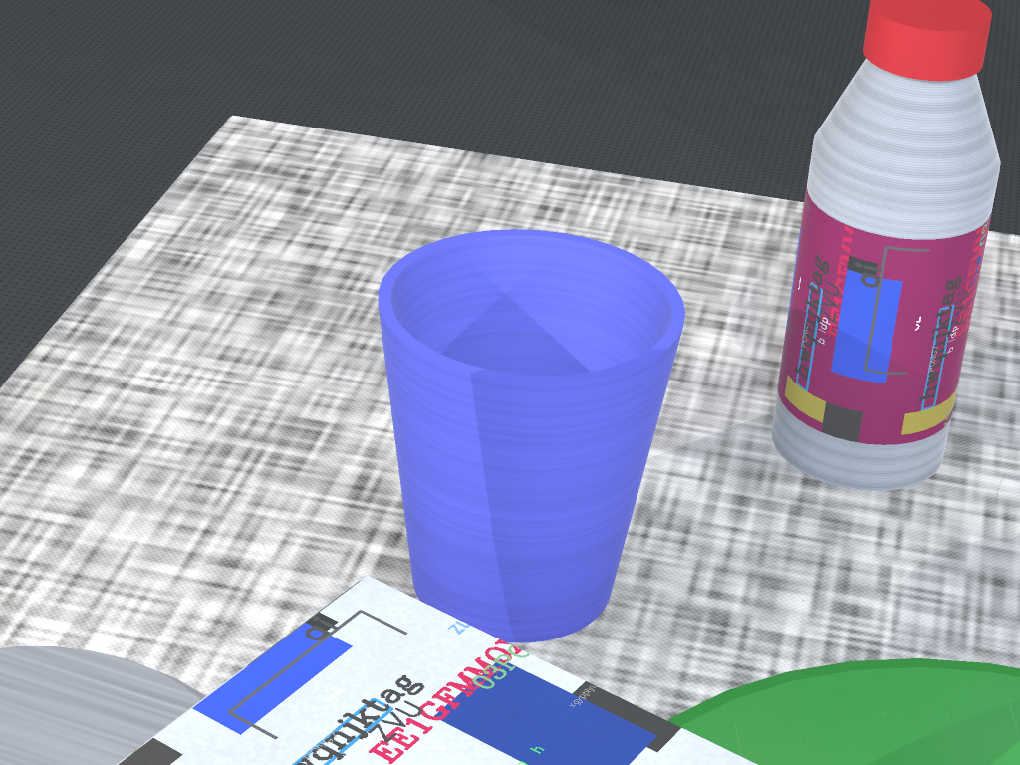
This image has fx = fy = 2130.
<question>Straight-line distance, the bottle @ (890, 253) to the cup @ (523, 445), in centimeters? Digits only.</question>
<answer>12.3</answer>
<question>Am I right that the spot at (386, 406) is closer to the camera than the spot at (531, 518), or not? (yes/no)</question>
<answer>no</answer>
<question>Do you think the spot at (772, 23) or the bottle @ (890, 253) is closer to the camera?</question>
<answer>bottle @ (890, 253)</answer>
<question>Say the depth of the spot at (449, 429). (in centimeters) Digits only.</question>
<answer>47.4</answer>
<question>Estimate the distance from the camera to the cup @ (523, 445). (in centimeters) Digits only.</question>
<answer>47.0</answer>
<question>From this vantage point, how far off is the spot at (978, 13), in centimeters? Digits only.</question>
<answer>52.5</answer>
<question>How much distance separates the camera from the spot at (521, 60), in centimeters? Digits only.</question>
<answer>266.0</answer>
<question>How far does the camera sit from the spot at (369, 707), in centimeters? Digits only.</question>
<answer>25.1</answer>
